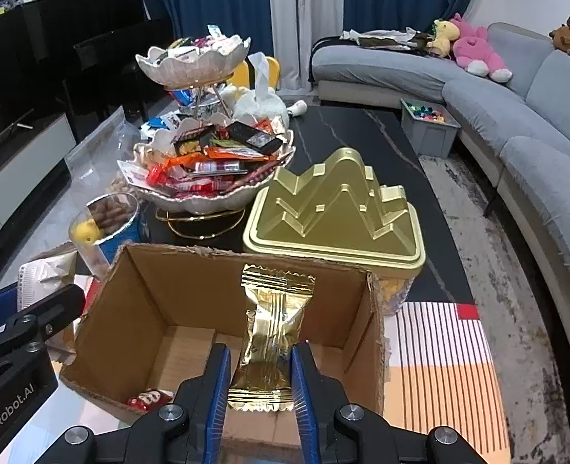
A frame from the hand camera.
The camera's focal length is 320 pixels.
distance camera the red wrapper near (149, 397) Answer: Approximately 10.7 inches.
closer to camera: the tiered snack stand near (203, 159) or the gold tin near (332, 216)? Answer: The gold tin.
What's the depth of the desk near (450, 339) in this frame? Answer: Approximately 14.3 inches.
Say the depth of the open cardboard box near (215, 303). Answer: Approximately 12.6 inches.
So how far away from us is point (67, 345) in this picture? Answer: Approximately 4.9 inches.
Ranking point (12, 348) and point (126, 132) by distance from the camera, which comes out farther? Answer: Point (126, 132).
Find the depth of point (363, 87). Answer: Approximately 64.3 inches.
